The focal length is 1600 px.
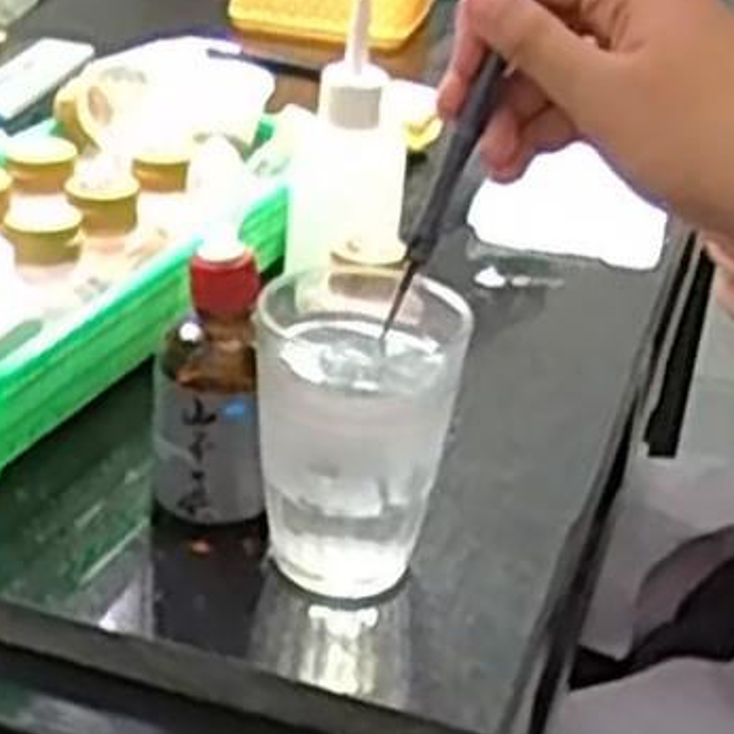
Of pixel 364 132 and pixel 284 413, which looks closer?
pixel 284 413

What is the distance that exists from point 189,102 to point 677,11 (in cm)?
32.4

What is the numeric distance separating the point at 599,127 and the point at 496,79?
0.037 m

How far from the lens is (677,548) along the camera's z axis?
36.82 inches

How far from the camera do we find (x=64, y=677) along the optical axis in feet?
1.694

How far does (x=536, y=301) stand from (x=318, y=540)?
254 mm

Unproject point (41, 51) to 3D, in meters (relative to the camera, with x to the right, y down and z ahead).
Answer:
(-0.200, -0.193, 0.965)

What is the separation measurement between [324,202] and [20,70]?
35.9cm

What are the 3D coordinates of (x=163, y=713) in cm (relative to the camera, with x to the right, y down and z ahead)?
(-6.5, 11.1, 50.9)

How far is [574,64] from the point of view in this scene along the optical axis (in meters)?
0.460

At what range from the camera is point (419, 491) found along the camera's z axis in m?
0.514

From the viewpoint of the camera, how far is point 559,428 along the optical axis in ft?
2.123

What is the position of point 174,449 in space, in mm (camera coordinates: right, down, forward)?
(-65, 28, 535)

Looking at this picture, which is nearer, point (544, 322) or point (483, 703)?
point (483, 703)

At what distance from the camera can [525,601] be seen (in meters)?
0.532

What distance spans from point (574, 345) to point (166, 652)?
0.938 ft

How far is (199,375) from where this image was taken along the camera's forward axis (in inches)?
20.67

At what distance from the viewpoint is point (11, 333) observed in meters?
0.567

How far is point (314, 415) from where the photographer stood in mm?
492

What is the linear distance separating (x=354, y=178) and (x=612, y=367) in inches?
5.78
